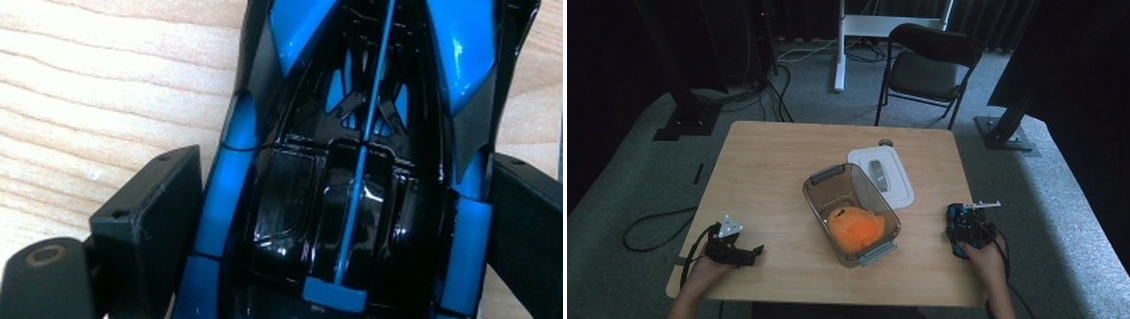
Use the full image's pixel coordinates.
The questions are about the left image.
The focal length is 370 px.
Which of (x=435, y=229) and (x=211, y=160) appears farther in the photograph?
(x=211, y=160)

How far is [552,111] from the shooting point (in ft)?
0.36

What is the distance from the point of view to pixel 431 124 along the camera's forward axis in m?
0.08

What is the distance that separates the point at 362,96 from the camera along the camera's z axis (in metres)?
0.08

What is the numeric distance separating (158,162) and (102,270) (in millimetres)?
26

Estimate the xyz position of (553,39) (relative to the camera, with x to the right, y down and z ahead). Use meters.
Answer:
(0.088, -0.038, 0.114)

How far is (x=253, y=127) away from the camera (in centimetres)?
7.8

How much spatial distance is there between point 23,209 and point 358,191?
0.314 ft

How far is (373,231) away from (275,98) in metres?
0.03

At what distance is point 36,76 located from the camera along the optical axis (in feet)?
0.38

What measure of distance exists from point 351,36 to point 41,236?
0.10 meters

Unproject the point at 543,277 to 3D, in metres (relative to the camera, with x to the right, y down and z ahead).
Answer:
(0.048, 0.021, 0.065)

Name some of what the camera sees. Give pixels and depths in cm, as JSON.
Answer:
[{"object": "blue car", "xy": [353, 162], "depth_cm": 7.4}]

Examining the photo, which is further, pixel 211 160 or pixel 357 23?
pixel 211 160

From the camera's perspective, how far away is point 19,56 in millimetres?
117

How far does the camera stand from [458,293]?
0.07m

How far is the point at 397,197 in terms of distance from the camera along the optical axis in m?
0.07
